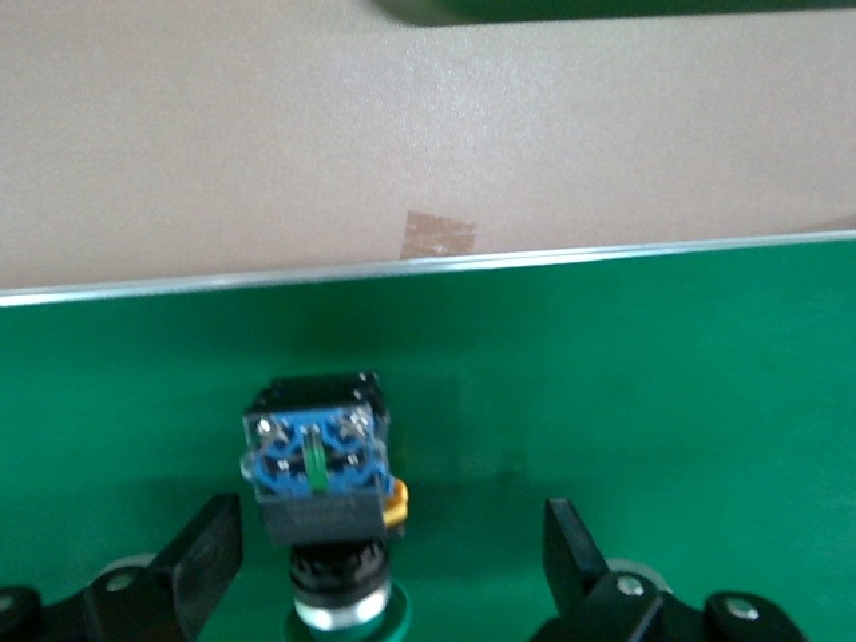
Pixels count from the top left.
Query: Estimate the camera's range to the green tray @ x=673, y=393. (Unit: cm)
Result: Roughly 16.2 cm from the viewpoint.
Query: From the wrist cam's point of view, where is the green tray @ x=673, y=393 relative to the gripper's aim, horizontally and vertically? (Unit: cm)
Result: It needs 8.7 cm right and 3.7 cm up.
